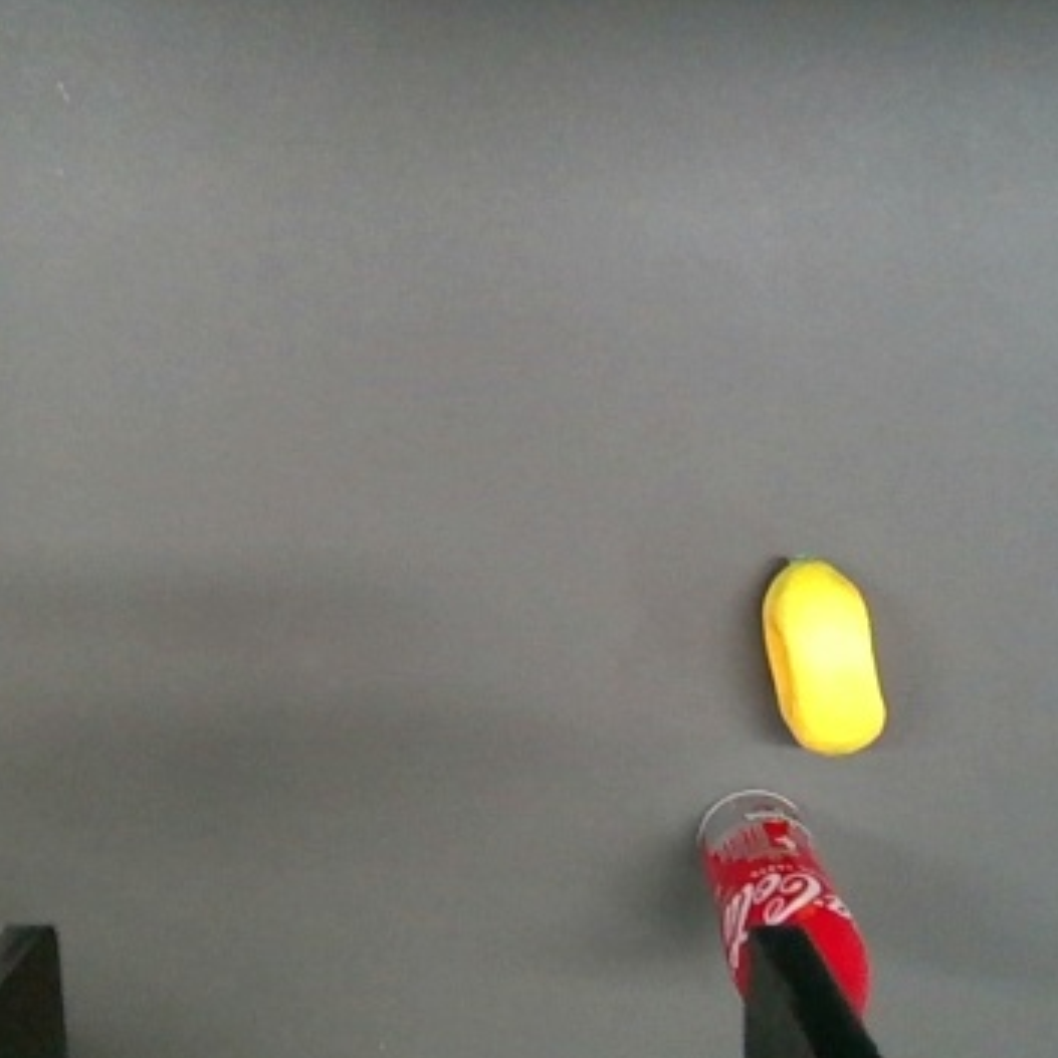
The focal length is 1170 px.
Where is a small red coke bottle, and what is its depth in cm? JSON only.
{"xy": [761, 863], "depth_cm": 47.7}
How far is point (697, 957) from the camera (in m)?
0.562
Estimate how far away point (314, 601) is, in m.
0.535
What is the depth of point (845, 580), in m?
0.494
